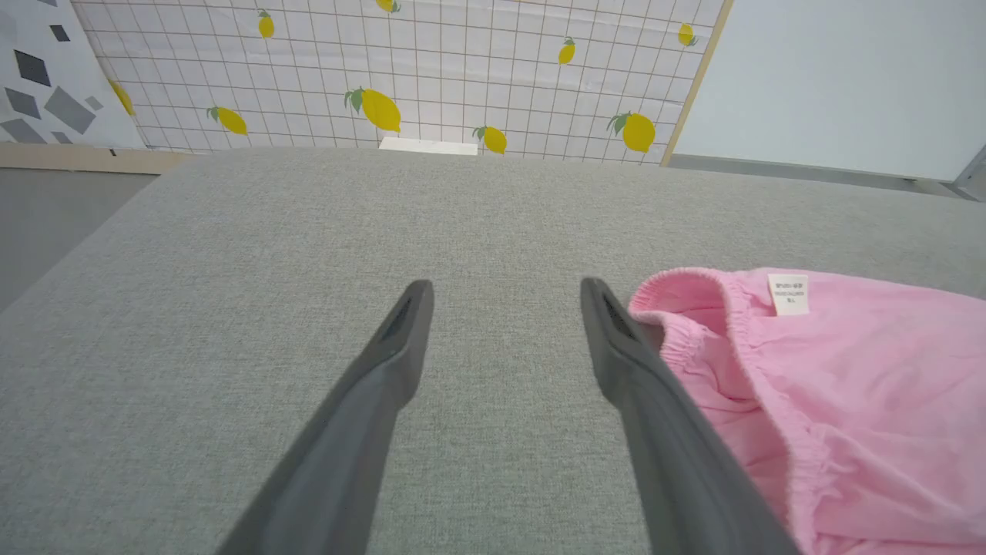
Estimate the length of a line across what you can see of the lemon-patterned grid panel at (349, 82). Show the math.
Actual size ≈ 113.9 cm
Endpoints: (117, 82), (693, 82)
Apparent size = 693 - 117 = 576 px
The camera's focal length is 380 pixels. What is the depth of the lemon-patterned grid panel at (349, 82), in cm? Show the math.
Distance from the camera = focal length × actual size / apparent size = 380 × 113.9 / 576 = 75.1 cm
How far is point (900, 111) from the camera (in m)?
0.94
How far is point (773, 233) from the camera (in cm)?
30.5
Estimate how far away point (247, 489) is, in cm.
14.9
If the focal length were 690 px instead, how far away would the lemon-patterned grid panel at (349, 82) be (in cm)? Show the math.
Distance from the camera = focal length × actual size / apparent size = 690 × 113.9 / 576 = 136.4 cm
